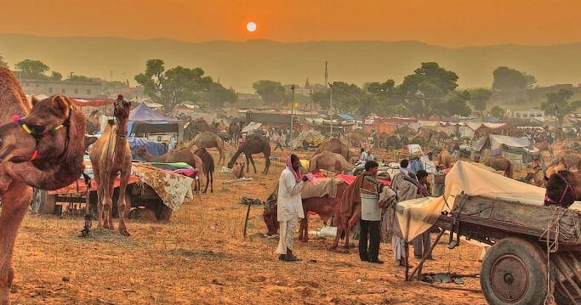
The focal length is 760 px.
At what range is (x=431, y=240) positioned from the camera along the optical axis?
15.9m

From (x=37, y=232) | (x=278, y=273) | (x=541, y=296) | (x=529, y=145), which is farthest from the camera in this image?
(x=529, y=145)

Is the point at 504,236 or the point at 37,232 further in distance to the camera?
the point at 37,232

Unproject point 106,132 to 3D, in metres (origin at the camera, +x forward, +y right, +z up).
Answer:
(17.73, -4.22, 0.45)

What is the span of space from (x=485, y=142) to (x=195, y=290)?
4672 cm

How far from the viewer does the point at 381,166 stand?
30.5 meters

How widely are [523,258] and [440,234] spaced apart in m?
1.66

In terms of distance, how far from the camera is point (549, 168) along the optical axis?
2877 cm

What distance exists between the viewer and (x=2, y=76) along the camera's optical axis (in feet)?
23.5

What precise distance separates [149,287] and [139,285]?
161 mm

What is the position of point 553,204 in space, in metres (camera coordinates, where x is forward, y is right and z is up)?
(10.50, 3.72, -0.74)

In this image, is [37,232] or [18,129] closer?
[18,129]

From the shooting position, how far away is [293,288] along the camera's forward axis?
37.3 feet

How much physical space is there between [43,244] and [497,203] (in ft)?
26.6

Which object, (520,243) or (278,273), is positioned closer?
(520,243)

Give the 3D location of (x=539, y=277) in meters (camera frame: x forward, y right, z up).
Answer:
(9.91, 3.32, -1.67)

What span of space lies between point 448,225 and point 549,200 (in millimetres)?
1590

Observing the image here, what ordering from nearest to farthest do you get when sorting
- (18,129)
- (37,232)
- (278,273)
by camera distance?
(18,129) → (278,273) → (37,232)

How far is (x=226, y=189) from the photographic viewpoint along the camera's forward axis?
29709mm

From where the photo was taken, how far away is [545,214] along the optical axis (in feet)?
33.1

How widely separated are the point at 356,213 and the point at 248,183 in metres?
17.7

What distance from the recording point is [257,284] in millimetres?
11579

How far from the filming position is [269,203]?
57.4ft
